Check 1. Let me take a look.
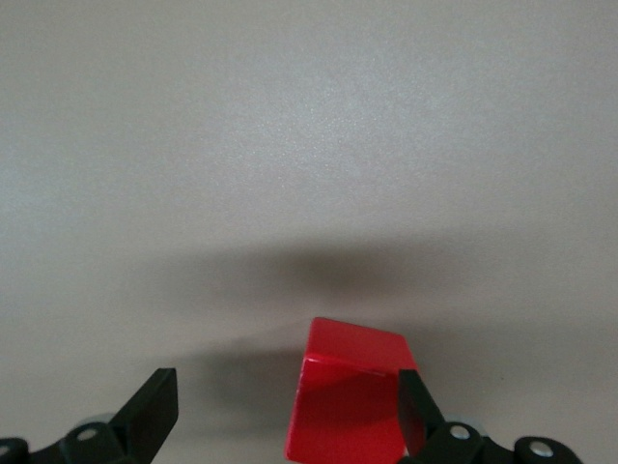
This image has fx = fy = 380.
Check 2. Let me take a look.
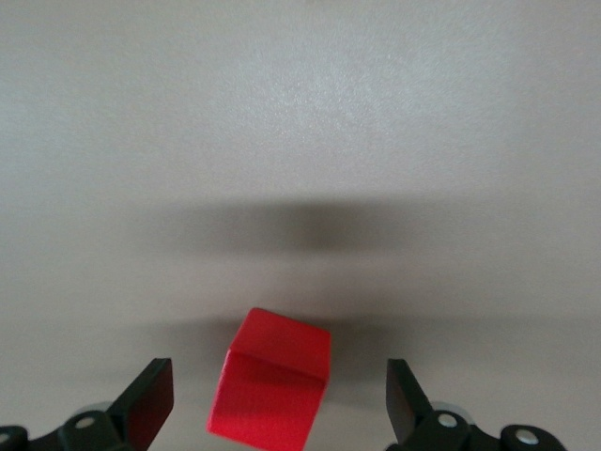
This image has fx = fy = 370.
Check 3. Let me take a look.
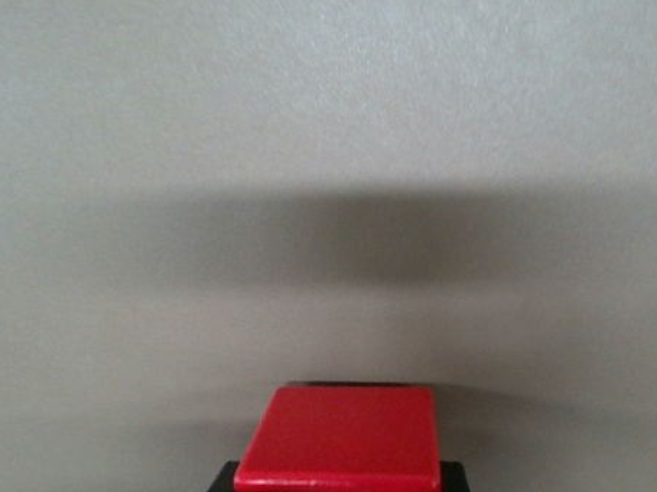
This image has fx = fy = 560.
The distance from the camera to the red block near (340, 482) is 13.0 cm.
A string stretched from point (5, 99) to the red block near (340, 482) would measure 14.7 cm.
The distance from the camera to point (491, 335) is 16.8 cm.
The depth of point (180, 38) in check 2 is 18.4 cm.
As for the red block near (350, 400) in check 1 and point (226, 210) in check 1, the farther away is point (226, 210) in check 1.
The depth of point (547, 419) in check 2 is 21.4 cm.
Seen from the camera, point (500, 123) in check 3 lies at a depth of 15.5 cm.
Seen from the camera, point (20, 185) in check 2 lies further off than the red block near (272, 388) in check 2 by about 3.8 cm.
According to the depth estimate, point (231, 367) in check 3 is 18.3 cm from the camera.
